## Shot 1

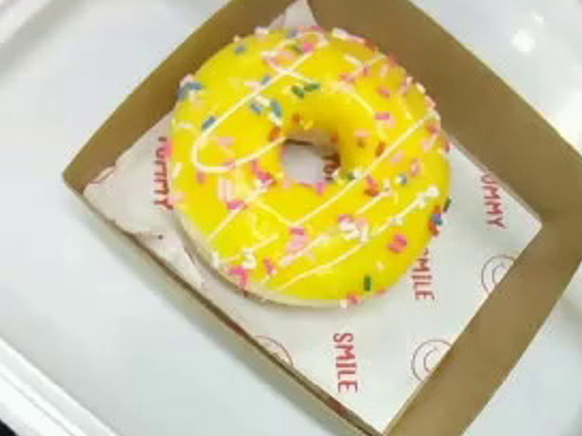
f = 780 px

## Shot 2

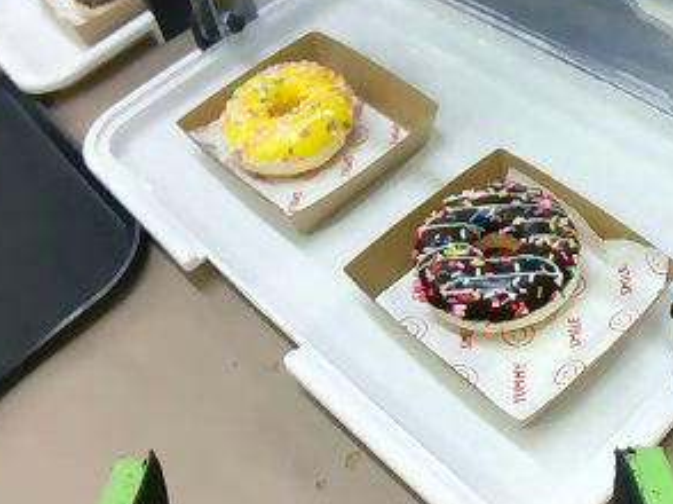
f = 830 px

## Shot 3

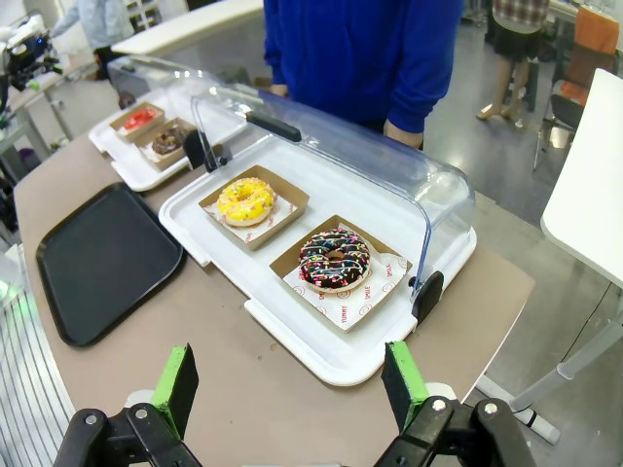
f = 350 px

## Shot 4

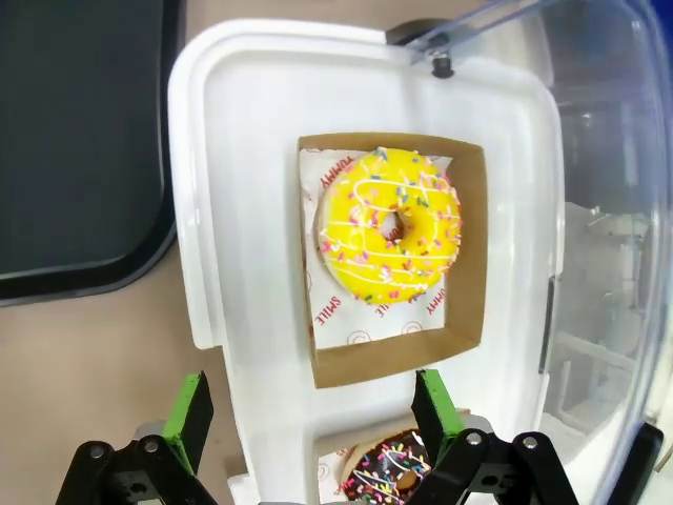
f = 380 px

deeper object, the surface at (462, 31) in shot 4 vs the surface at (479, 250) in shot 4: the surface at (479, 250) in shot 4
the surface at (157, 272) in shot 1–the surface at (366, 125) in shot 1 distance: 8.3cm
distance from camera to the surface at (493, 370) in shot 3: 113.8cm
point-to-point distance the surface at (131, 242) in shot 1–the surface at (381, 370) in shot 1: 9.5cm
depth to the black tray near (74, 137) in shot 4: 17.3cm
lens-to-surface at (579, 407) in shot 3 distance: 95.1cm
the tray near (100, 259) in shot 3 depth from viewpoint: 55.7cm
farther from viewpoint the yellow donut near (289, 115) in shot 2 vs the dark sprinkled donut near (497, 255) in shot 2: the yellow donut
